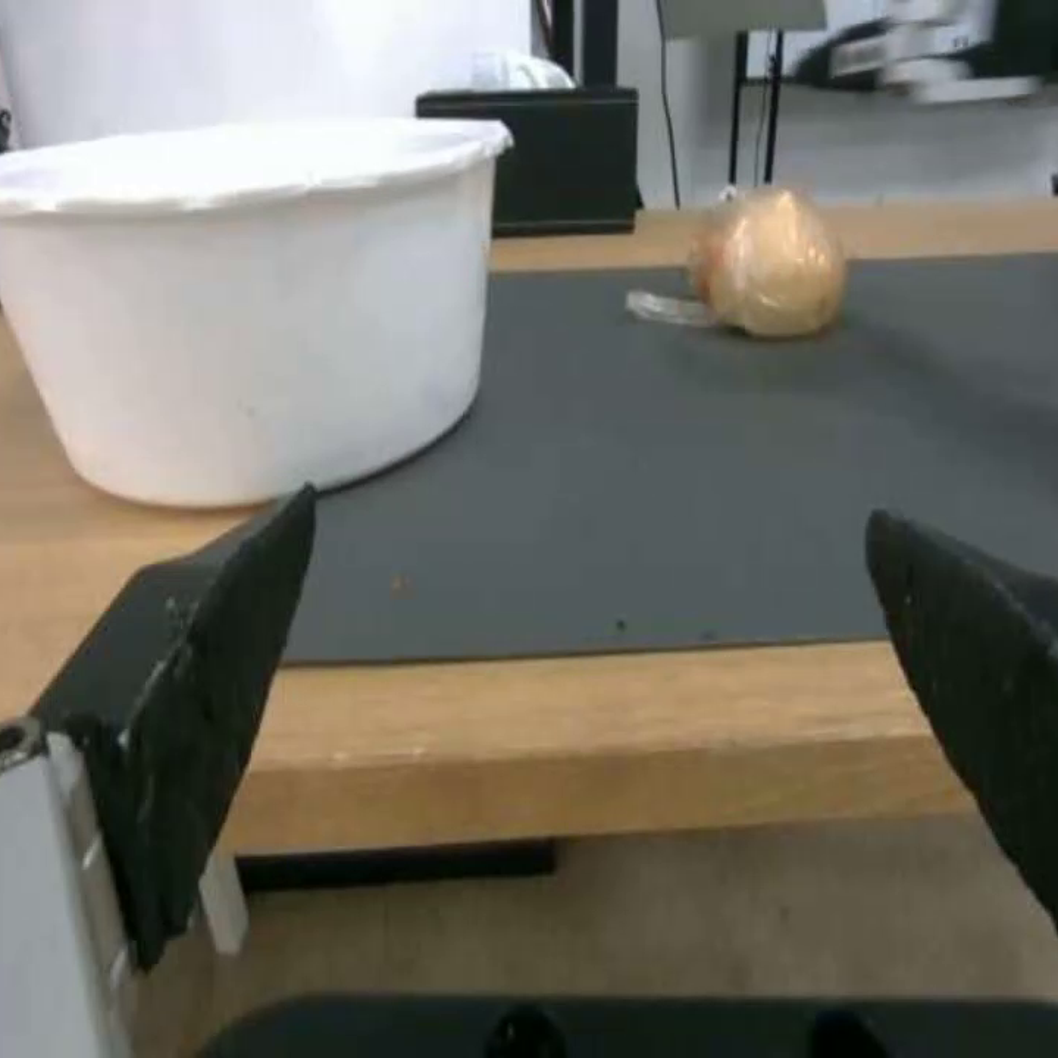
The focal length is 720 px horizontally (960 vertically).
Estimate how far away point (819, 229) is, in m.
0.401
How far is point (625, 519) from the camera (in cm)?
26.1
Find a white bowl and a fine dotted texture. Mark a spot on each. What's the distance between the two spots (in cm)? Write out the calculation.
White bowl: pixel (241, 303), depth ≈ 23.4 cm
Fine dotted texture: pixel (648, 487), depth ≈ 27.8 cm
Gap in the image plane ≈ 14.8 cm
Depth gap = 27.8 − 23.4 = 4.4 cm
Straight-line distance = √(gap in the image plane² + depth gap²) = √(14.8² + 4.4²) = 15.4 cm
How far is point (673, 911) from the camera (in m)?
1.058
